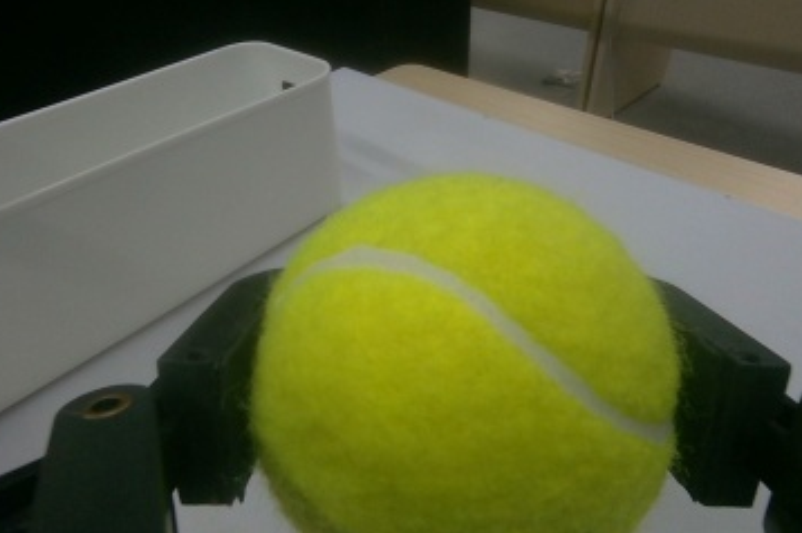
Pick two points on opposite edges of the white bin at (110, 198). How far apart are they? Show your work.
Real size ≈ 12.8 cm
Edge pixels: (42, 109), (161, 312)
Apparent size = √((161 - 42)² + (312 - 109)²) = 235 px
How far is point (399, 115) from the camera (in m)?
0.452
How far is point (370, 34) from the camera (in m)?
1.296
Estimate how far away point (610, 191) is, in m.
0.342
